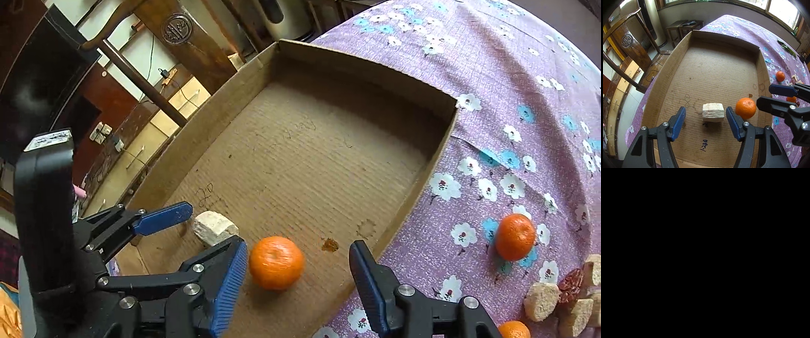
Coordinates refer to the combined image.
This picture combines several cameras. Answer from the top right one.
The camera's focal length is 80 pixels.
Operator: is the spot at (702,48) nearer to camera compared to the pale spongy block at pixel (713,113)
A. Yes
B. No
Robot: B
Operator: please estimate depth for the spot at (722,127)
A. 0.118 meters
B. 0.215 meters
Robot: A
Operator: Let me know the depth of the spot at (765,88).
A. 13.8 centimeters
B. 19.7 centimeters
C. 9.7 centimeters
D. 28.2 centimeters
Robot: A
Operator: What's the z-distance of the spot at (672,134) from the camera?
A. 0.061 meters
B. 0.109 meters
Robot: A
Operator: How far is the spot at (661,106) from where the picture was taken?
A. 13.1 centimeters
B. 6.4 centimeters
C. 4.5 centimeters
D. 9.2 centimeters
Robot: A
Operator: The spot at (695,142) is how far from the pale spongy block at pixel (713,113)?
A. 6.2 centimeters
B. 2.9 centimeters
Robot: A
